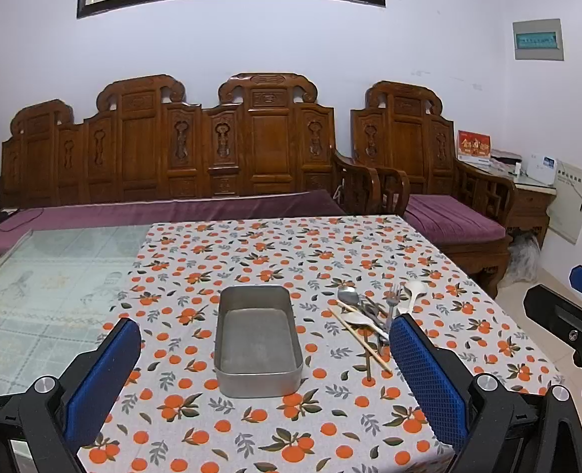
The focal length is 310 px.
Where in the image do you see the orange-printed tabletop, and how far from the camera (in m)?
[266, 442], 0.324 m

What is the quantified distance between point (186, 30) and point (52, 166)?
1110 mm

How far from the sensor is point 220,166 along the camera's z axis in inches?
60.69

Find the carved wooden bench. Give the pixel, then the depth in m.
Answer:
(176, 152), 1.495 m

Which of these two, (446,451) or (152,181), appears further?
(152,181)

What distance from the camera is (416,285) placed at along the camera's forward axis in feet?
2.064

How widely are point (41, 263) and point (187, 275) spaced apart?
473 millimetres

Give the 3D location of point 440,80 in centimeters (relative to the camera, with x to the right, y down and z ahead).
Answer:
(96.3, -97.1, 159.6)

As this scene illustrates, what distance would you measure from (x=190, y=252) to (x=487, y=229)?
125.2 centimetres

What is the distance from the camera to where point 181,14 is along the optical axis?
127.4 cm

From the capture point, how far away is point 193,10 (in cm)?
127.5

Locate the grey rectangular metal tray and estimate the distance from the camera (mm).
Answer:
(257, 345), 487 mm

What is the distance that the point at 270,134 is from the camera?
1552mm

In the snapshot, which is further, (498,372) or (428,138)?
(428,138)

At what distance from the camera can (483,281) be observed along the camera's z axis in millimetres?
1365

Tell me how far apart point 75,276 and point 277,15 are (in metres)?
1.572

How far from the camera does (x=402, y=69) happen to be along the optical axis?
1.555 metres

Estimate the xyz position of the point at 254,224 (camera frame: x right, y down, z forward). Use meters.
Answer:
(-0.113, -0.038, 0.954)

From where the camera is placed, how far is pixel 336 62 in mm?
1506

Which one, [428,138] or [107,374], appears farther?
[428,138]
